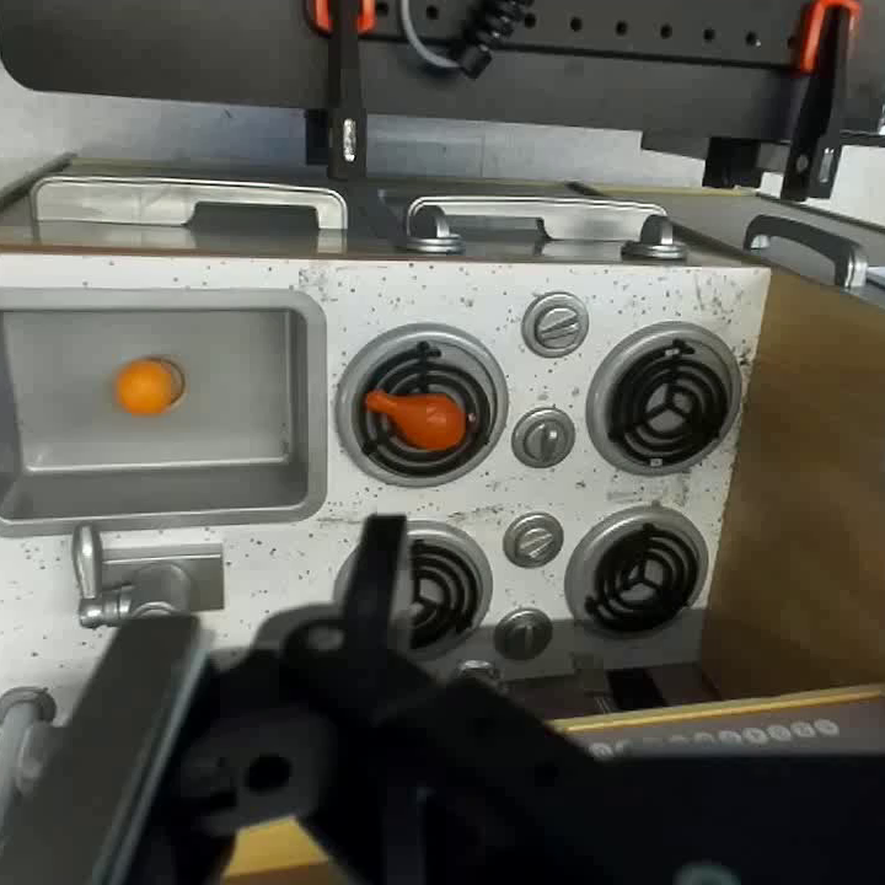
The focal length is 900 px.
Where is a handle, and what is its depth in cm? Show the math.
Location: (70, 198)
Edges: (31, 197), (346, 206)
Apparent size = √((346 - 31)² + (206 - 197)²) = 315 px
Actual size ≈ 24.1 cm
Distance from the camera = focal length · actual size / apparent size = 900 · 24.1 / 315 = 68.9 cm
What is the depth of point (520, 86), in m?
0.723
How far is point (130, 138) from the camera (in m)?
1.046
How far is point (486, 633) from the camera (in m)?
0.757
